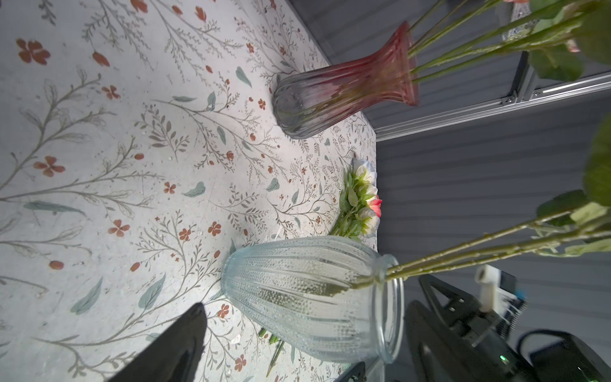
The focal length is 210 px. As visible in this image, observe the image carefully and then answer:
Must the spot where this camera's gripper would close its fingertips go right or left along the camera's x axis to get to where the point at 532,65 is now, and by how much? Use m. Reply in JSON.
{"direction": "right", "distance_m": 0.204}

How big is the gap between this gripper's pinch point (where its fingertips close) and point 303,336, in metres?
0.100

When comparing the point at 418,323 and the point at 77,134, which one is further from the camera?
the point at 77,134

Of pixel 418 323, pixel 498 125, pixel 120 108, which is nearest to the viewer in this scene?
pixel 418 323

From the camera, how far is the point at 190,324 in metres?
0.081

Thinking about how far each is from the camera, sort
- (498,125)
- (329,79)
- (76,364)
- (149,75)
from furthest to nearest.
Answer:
(498,125)
(329,79)
(149,75)
(76,364)

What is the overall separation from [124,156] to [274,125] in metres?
0.222

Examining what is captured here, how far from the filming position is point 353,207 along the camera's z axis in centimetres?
57.5

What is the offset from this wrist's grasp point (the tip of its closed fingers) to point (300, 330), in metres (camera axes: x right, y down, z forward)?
(-0.004, 0.056, 0.081)

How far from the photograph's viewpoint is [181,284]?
0.229 meters

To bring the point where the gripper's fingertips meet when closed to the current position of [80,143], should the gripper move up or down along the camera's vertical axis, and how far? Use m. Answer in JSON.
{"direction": "up", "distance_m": 0.088}

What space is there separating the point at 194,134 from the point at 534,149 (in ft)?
2.988

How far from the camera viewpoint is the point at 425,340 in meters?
0.079

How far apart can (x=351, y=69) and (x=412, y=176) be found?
2.095 feet

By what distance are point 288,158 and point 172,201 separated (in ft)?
0.701

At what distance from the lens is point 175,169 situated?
0.768 ft

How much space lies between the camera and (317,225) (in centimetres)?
46.0

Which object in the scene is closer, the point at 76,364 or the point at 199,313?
the point at 199,313

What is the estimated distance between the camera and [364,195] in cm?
59.5

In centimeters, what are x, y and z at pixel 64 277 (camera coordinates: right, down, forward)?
(-18.3, 6.1, 16.2)

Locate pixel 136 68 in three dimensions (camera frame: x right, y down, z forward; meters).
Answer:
(-0.167, -0.113, 0.211)

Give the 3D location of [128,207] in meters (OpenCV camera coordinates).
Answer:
(-0.164, 0.014, 0.197)

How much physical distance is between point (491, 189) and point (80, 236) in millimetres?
924

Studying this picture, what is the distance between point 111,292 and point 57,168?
4.00 inches

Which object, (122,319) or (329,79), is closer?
(122,319)

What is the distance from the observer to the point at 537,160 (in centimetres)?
63.4

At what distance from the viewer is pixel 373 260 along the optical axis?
0.587 ft
